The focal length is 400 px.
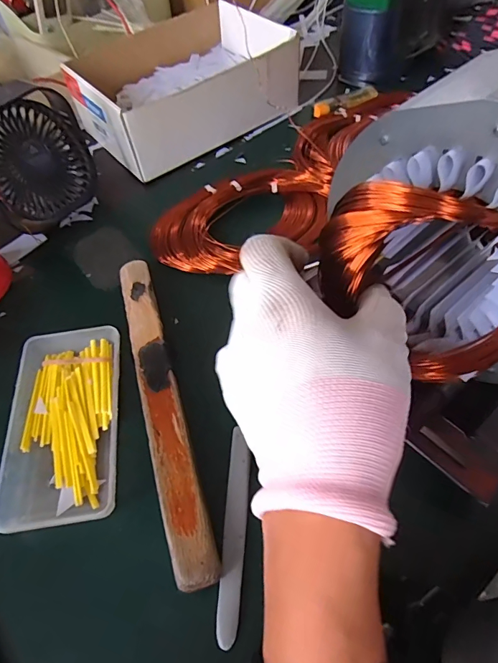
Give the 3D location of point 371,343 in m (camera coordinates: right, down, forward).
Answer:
(0.055, 0.006, 0.182)

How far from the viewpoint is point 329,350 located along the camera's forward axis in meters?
0.177

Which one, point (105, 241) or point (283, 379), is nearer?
point (283, 379)

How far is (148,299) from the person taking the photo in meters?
0.353

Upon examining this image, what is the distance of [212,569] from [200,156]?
451mm

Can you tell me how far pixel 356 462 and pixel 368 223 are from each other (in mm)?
109

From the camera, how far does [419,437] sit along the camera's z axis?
253 mm

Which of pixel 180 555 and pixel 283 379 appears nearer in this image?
pixel 283 379

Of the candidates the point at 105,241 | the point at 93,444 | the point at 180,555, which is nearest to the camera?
the point at 180,555

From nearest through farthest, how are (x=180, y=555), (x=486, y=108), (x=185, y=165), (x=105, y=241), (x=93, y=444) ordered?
(x=486, y=108), (x=180, y=555), (x=93, y=444), (x=105, y=241), (x=185, y=165)

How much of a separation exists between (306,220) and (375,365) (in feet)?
0.926

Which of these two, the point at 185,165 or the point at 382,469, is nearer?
the point at 382,469

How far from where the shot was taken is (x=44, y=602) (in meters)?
0.236

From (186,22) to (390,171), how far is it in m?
0.541

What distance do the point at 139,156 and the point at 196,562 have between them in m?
0.406

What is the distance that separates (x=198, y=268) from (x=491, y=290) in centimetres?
25.4

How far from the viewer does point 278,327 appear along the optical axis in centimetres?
18.5

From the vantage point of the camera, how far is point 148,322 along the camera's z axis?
33.5 cm

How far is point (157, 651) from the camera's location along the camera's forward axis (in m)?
0.221

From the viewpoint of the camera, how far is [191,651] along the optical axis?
21.7 centimetres

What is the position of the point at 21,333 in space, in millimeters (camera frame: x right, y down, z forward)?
(-205, 3, 361)

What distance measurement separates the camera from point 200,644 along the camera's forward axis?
220 mm

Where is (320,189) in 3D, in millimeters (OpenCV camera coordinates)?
(74, -146, 433)
